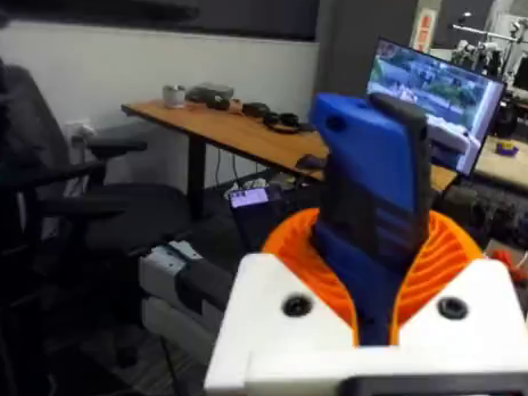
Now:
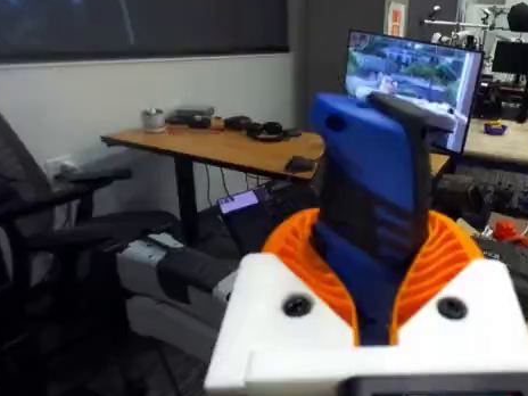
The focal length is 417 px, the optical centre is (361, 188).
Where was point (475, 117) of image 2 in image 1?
[488, 135]
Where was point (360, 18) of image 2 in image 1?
[390, 23]
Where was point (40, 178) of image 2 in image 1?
[59, 140]
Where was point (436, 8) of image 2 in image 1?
[467, 14]
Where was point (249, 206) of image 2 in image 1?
[259, 204]
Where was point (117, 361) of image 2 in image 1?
[111, 326]
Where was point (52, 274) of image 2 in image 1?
[60, 234]
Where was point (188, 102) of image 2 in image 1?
[210, 82]
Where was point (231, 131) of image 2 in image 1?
[248, 117]
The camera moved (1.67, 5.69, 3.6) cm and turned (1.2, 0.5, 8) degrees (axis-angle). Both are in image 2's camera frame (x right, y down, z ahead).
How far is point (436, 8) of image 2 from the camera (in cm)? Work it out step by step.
Match in image 1: (467, 14)
Lens distortion: small
Without the rotation = (467, 14) rotated by (-1.2, -0.5, -8) degrees = (438, 12)
Parallax in y = 12 - 8 = 4 px, too small to triangulate
Estimated depth ≈ 594.5 cm
